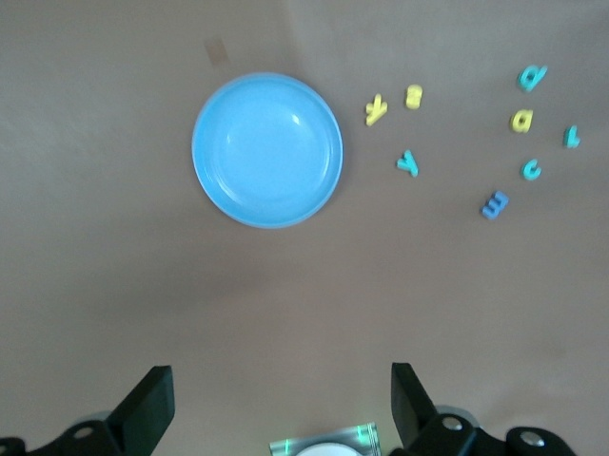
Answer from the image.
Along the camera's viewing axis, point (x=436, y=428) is 0.102m out.
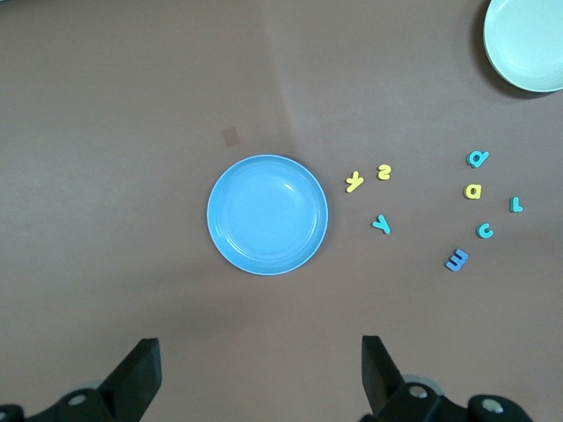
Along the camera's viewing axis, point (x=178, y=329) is 0.596m out.
